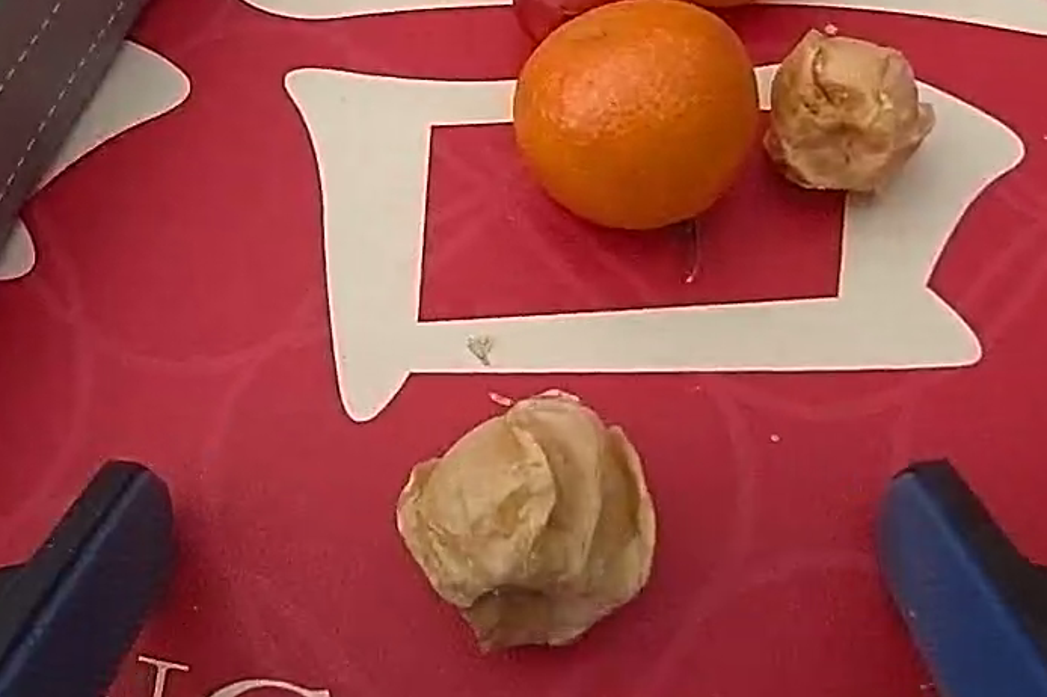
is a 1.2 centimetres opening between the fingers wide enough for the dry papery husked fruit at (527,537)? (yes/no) no
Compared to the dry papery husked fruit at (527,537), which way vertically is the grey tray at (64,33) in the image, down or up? up
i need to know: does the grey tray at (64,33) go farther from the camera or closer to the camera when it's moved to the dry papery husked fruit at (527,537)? closer
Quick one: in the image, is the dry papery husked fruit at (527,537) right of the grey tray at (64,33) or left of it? right
